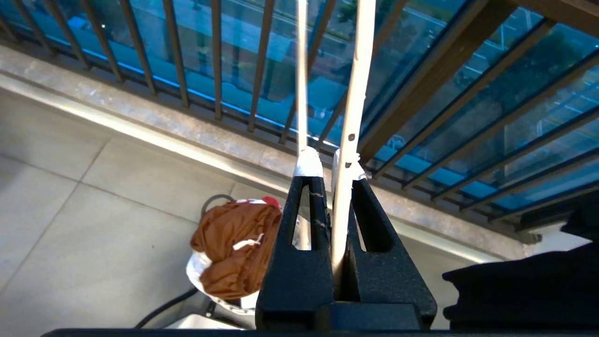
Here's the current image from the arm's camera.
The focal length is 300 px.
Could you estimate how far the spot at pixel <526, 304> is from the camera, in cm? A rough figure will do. Approximately 59 cm
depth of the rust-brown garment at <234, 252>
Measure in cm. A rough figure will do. Approximately 87 cm
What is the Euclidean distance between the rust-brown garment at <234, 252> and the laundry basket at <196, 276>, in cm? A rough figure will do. Approximately 15 cm
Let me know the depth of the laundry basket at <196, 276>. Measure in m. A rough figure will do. Approximately 0.90 m
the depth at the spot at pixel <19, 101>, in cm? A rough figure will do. Approximately 131 cm
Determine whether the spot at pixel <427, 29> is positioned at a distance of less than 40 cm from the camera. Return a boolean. False
